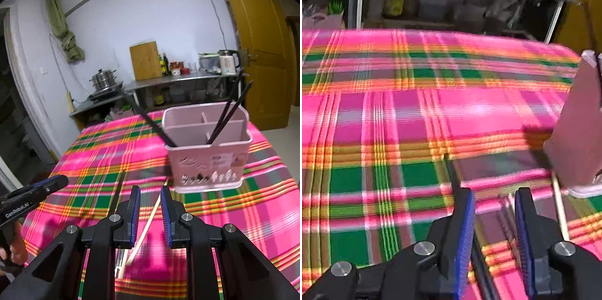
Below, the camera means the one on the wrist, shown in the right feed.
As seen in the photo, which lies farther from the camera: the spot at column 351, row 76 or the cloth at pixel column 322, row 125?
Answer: the spot at column 351, row 76
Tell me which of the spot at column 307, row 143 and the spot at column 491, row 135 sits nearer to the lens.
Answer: the spot at column 307, row 143
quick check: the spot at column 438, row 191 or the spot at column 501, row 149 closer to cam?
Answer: the spot at column 438, row 191
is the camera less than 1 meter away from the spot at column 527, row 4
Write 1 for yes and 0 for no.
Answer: 0
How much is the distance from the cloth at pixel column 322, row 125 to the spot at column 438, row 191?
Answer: 0.169 meters
